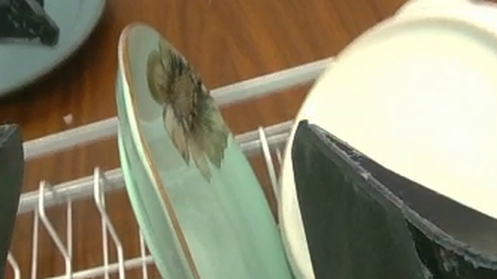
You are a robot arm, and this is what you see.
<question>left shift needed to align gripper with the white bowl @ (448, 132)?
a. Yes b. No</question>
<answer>b. No</answer>
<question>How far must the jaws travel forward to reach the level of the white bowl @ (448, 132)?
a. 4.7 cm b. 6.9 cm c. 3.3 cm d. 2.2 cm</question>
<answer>b. 6.9 cm</answer>
